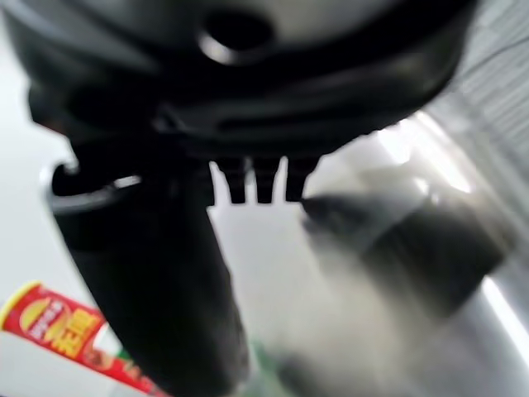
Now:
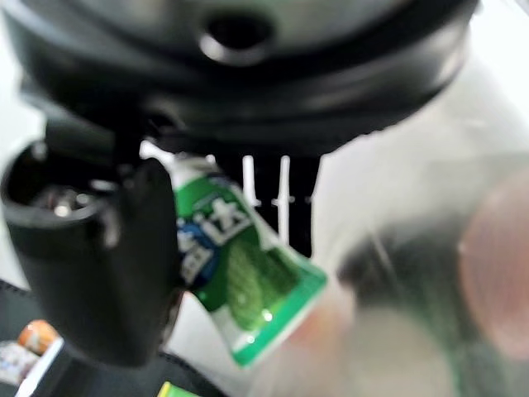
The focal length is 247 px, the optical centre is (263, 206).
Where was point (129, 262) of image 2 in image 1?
on the gripper
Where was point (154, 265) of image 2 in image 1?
on the gripper
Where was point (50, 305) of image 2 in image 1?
on the gripper
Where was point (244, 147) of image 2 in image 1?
on the gripper
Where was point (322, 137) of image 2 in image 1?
on the gripper
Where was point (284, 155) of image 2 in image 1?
on the gripper
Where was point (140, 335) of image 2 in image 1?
on the gripper
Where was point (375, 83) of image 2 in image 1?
on the gripper
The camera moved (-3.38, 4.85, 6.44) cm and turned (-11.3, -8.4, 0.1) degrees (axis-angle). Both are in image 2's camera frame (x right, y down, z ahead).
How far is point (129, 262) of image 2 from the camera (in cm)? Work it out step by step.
Match in image 1: it moves with the camera, so can't triangulate
Depth ~ 6.6 cm
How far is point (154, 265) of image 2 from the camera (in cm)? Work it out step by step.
Match in image 1: it moves with the camera, so can't triangulate
Depth ~ 7.5 cm
